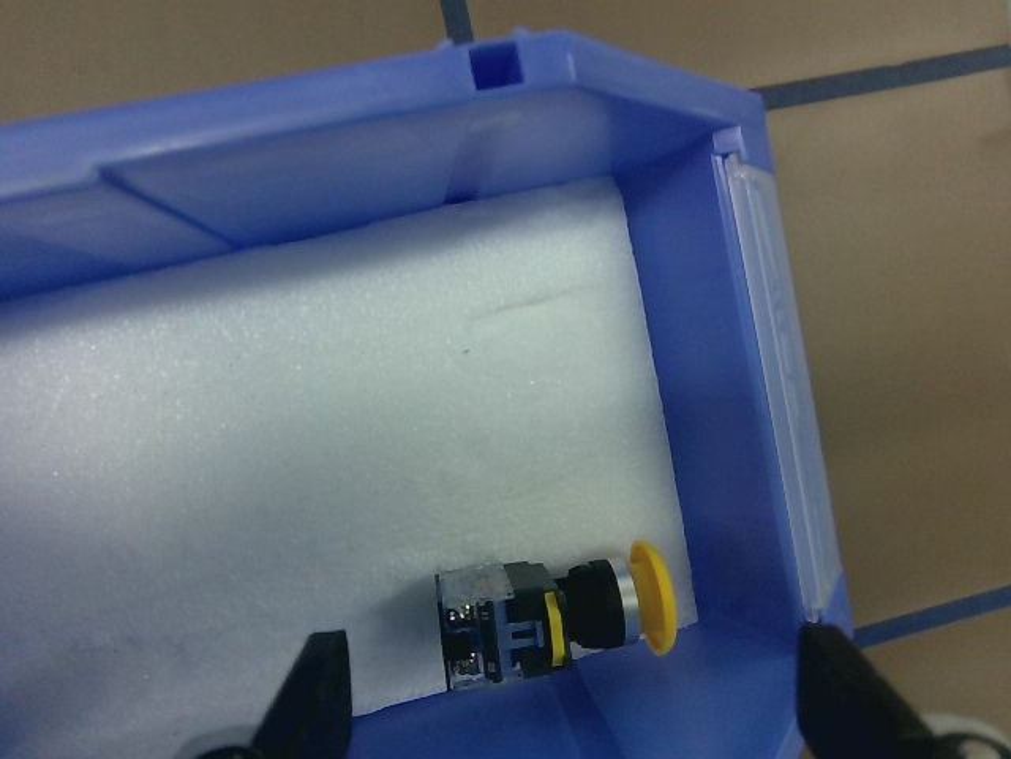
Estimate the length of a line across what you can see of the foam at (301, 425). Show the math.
Actual size ≈ 16.7 cm
Opposite edges: (264, 250), (364, 712)
Apparent size = √((364 − 264)² + (712 − 250)²) = 473 px
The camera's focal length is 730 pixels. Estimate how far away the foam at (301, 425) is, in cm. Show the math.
Depth = focal length × actual size ÷ apparent size = 730 × 16.7 ÷ 473 = 25.8 cm
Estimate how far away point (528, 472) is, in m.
0.267
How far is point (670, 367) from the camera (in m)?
0.267
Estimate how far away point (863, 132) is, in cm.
30.7
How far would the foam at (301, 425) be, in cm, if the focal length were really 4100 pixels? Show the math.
Depth = focal length × actual size ÷ apparent size = 4100 × 16.7 ÷ 473 = 144.8 cm
